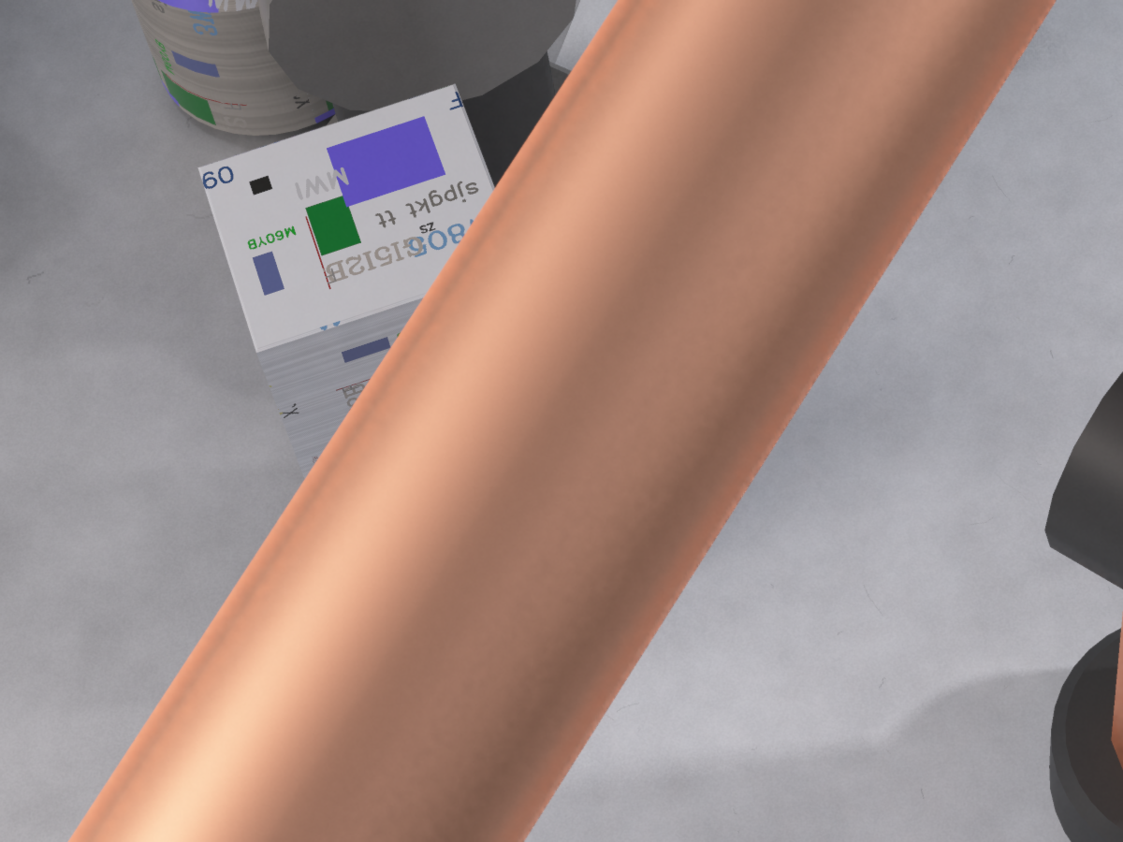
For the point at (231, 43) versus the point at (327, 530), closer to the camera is the point at (327, 530).
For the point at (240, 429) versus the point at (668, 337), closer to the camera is the point at (668, 337).
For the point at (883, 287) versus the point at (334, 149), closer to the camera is the point at (334, 149).
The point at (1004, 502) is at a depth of 38.6 in.
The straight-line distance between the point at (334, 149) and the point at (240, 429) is 8.5 in.
